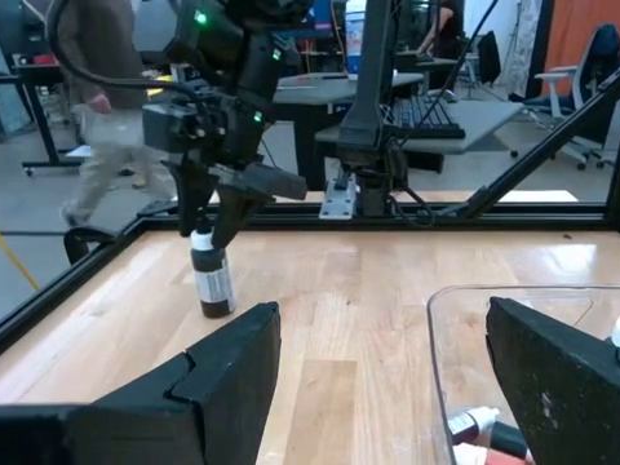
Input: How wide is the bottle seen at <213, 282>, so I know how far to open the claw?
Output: roughly 33 mm
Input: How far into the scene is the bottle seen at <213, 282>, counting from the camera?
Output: roughly 434 mm
